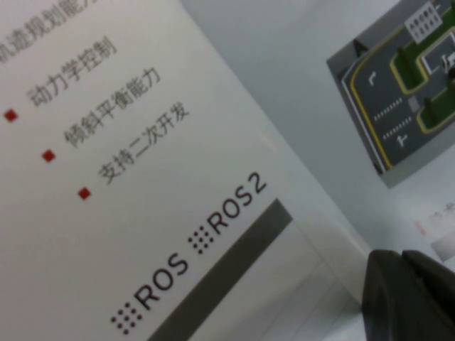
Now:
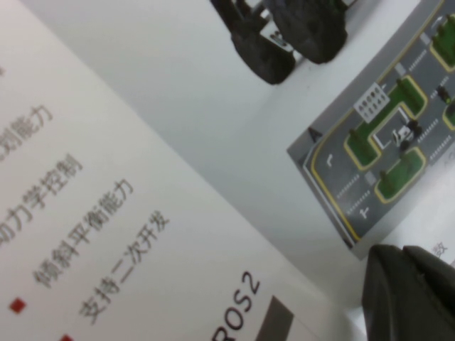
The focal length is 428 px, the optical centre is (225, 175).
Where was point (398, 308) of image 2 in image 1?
on the gripper
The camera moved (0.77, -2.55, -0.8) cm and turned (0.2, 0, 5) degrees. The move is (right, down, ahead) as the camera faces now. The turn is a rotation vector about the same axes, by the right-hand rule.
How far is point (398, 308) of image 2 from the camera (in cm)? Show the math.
Match in image 1: it moves with the camera, so can't triangulate
Depth ≈ 8.2 cm
